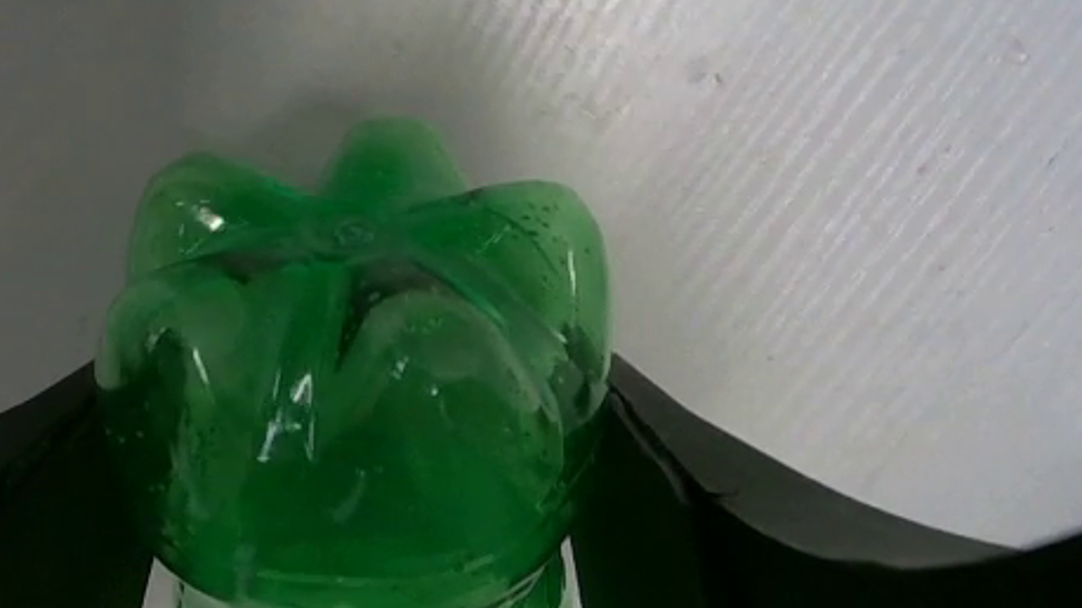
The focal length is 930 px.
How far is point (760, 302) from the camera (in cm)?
16.3
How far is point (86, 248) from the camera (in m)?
0.150
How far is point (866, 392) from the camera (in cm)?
17.1
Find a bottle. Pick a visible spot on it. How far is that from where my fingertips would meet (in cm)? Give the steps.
Where the fingertips would meet: at (369, 350), depth ≈ 14.9 cm
Bottle: at (352, 373), depth ≈ 9.4 cm
Forward = object depth - fingertip depth = 9.4 - 14.9 = -5.5 cm
Right of the fingertips ≈ 0.1 cm
Down from the fingertips ≈ -0.4 cm
Distance = √(forward² + right² + down²) = √((-5.5)² + 0.1² + (-0.4)²) = 5.5 cm
